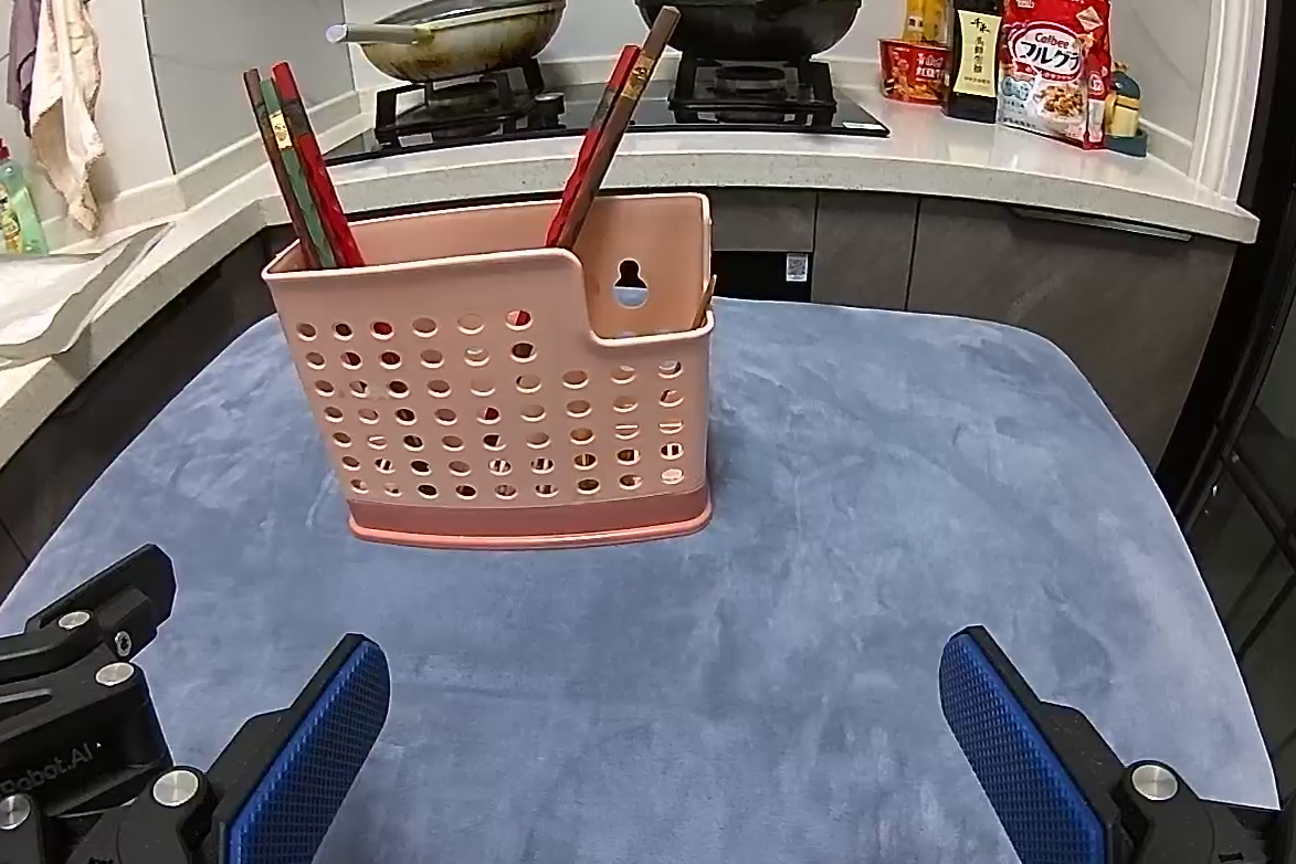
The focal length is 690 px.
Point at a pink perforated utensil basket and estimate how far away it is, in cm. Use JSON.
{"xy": [498, 389], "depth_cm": 27.1}
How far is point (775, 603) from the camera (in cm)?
29.3
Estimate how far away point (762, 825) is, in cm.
21.3
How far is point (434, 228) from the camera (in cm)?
28.9
